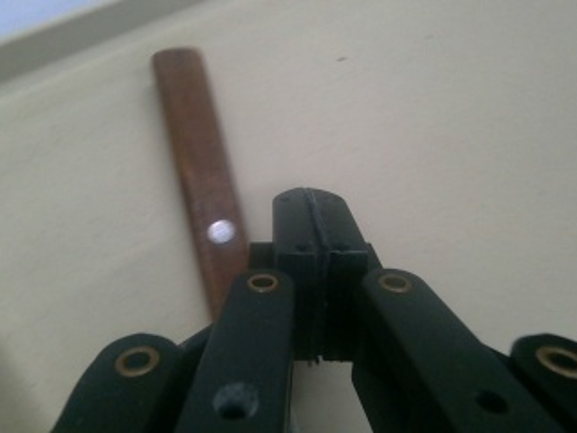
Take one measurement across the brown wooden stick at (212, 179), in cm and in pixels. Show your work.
Actual size: about 1.6 cm
Edge pixels: (181, 187), (232, 175)
Size in pixels = sqrt((232 - 181)^2 + (187 - 175)^2) = 52 px
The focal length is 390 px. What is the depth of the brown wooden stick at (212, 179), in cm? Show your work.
Depth = focal length * actual size / size in pixels = 390 * 1.6 / 52 = 12.0 cm
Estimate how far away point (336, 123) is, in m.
0.141
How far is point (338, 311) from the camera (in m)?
0.083
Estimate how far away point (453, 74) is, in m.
0.162
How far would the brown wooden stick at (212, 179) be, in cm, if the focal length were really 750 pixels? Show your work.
Depth = focal length * actual size / size in pixels = 750 * 1.6 / 52 = 23.1 cm
